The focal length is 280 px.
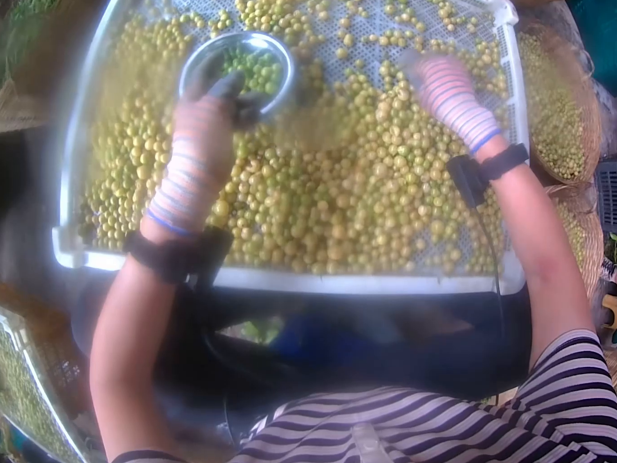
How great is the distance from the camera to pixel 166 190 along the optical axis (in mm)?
197

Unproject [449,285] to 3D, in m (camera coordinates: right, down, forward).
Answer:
(0.210, 0.082, 0.375)

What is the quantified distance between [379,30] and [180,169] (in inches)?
15.38

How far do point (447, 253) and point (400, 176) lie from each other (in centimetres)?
14.5

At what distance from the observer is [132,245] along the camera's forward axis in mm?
199

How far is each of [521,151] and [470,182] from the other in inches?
3.13

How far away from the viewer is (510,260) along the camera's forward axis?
39.2cm

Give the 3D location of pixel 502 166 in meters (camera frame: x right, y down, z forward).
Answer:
(0.227, -0.077, 0.263)

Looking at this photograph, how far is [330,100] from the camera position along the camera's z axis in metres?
0.36

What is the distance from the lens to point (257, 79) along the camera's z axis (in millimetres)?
325

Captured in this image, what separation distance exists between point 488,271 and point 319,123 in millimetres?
368

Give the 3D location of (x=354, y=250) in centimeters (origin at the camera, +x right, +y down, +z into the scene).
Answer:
(6.3, 2.7, 38.0)

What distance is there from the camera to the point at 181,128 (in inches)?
7.83

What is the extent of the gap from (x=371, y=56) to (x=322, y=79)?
96 millimetres

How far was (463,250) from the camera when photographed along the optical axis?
1.330ft

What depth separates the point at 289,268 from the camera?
0.37 metres

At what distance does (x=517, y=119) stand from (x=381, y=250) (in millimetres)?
343

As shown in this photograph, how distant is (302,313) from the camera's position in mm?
493
